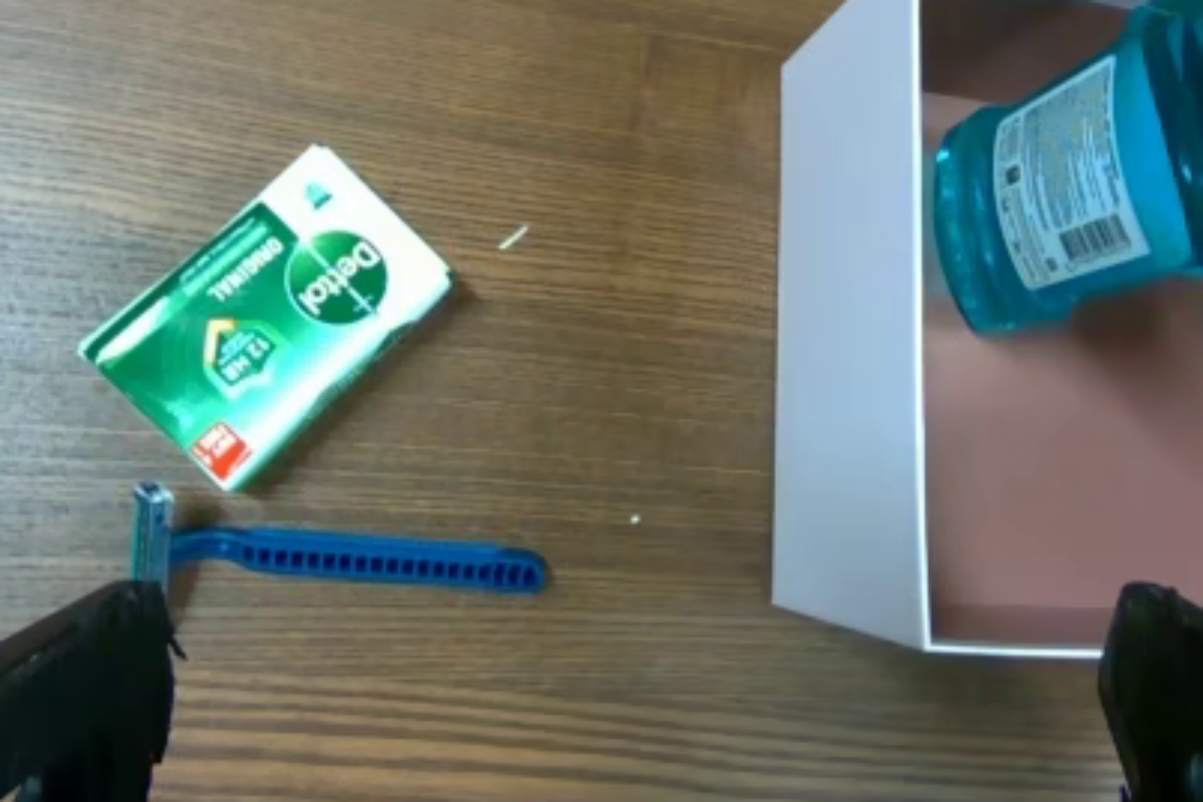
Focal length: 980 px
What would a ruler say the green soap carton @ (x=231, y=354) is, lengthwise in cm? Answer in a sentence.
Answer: Judging from the image, the green soap carton @ (x=231, y=354) is about 8.5 cm long.
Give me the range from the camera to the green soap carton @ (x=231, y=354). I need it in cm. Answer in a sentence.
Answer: The green soap carton @ (x=231, y=354) sits 26.3 cm from the camera.
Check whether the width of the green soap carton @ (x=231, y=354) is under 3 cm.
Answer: no
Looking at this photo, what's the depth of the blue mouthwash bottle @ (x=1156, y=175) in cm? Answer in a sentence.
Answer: The blue mouthwash bottle @ (x=1156, y=175) is at a depth of 25.2 cm.
